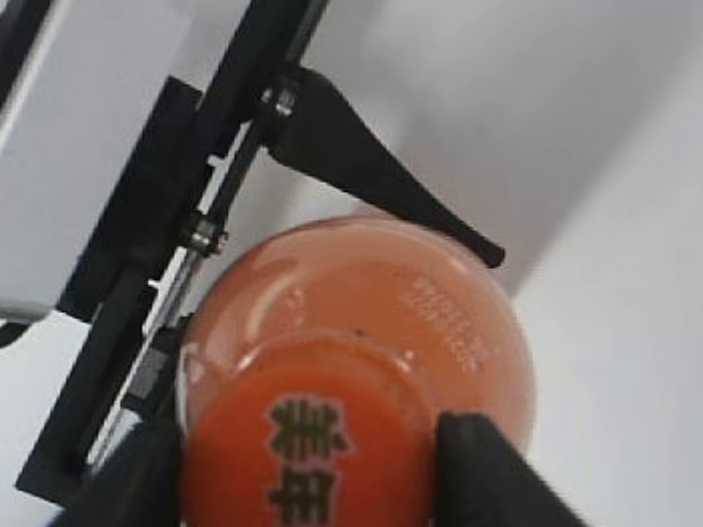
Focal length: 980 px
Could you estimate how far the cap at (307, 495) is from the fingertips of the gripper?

The cap at (307, 495) sits 1.0 cm from the gripper's fingertips.

